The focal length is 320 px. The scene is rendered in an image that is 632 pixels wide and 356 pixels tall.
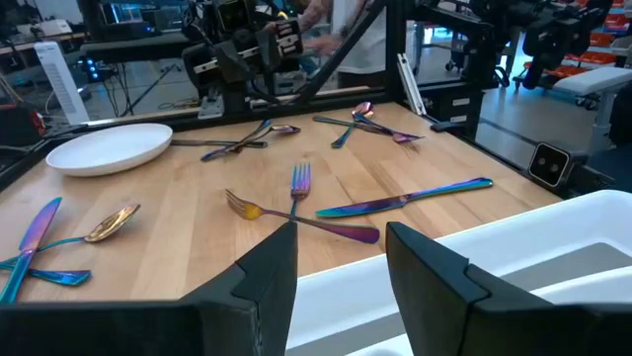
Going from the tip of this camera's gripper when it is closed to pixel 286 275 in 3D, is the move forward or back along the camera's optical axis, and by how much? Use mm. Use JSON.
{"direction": "back", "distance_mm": 29}

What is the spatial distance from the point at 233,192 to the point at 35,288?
220mm

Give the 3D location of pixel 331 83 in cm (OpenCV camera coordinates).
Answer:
(3.1, -23.5, 77.5)

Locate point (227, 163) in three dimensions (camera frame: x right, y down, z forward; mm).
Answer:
(-145, -27, 509)

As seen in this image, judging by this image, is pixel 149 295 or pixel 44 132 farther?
pixel 44 132

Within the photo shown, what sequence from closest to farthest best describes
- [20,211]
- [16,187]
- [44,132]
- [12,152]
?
[20,211], [16,187], [12,152], [44,132]

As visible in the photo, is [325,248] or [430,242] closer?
[430,242]

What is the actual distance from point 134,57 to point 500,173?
1182mm

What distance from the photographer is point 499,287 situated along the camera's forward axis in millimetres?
63

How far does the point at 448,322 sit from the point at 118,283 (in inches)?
12.61

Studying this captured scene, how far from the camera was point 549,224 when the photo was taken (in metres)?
0.271

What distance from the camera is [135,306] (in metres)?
0.035

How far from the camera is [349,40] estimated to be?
675mm

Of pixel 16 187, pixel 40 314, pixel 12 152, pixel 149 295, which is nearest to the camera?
pixel 40 314

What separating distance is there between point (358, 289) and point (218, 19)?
1.508 ft

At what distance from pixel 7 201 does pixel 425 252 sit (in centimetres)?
59.5

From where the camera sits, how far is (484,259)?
0.856ft

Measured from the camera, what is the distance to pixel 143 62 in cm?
124.8

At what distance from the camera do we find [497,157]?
467mm

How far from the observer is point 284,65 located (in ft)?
1.885

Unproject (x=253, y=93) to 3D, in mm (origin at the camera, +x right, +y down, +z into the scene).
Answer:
(-141, -188, 688)

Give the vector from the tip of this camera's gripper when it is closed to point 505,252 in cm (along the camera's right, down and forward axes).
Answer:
(14.6, 4.1, 15.7)

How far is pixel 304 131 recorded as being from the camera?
619mm

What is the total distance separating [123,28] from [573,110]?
3.478 metres

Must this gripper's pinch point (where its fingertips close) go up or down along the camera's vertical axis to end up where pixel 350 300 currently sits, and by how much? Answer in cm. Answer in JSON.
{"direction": "down", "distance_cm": 6.7}

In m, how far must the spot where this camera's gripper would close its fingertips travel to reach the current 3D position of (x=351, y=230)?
0.229

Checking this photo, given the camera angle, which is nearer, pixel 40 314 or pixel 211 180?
pixel 40 314
